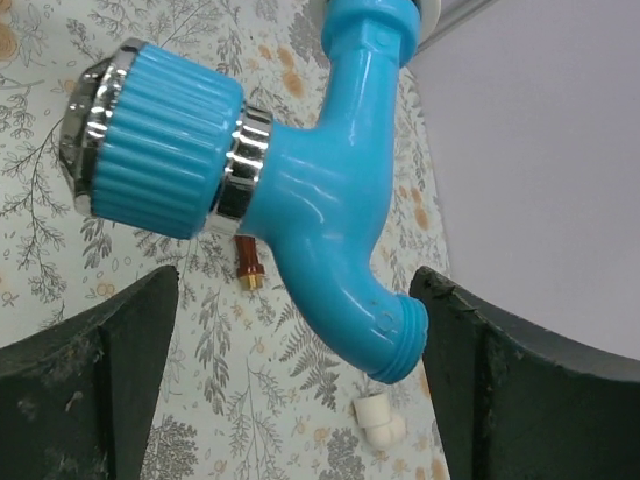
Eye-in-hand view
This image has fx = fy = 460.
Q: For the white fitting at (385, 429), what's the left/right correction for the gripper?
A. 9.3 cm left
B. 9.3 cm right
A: B
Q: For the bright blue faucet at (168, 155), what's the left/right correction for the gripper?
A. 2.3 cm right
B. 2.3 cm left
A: B
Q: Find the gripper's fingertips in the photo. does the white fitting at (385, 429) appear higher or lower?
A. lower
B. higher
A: A
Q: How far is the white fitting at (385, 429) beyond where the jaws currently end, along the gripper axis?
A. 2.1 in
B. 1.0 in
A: A
